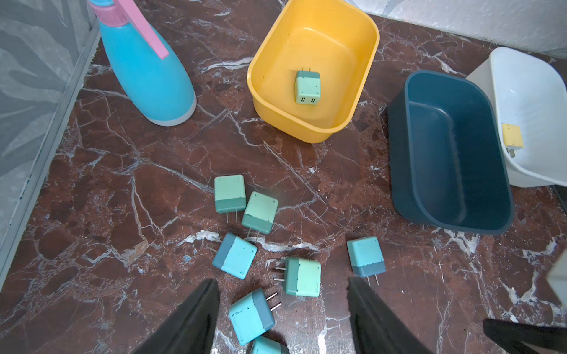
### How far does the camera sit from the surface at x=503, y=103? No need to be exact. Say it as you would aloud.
Four hundred thirty-three millimetres.

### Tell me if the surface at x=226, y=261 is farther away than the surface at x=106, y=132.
No.

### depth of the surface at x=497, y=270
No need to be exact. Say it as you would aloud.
Three hundred thirty-three millimetres.

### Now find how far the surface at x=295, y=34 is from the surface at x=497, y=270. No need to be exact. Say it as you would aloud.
Five hundred thirty-one millimetres.

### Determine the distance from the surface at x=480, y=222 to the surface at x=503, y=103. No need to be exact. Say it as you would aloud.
Three hundred one millimetres.

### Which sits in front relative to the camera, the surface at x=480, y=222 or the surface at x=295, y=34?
The surface at x=480, y=222.

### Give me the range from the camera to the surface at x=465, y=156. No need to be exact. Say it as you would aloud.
Three hundred sixty millimetres.

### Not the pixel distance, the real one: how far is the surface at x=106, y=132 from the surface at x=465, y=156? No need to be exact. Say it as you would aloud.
Five hundred ninety-eight millimetres.

